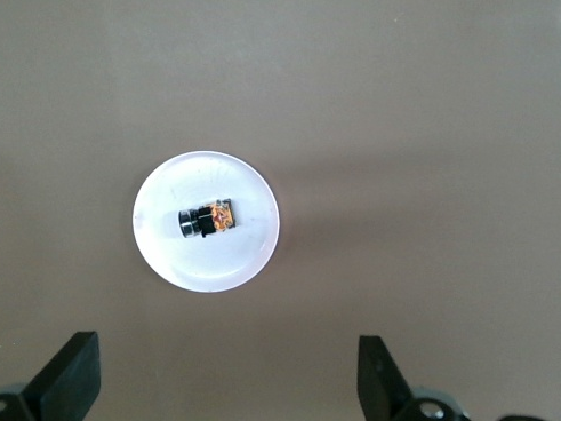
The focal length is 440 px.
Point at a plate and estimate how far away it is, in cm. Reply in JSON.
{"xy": [217, 262], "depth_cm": 58.5}
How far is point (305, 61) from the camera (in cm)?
54.1
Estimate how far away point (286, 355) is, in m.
0.612
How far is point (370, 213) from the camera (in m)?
0.576
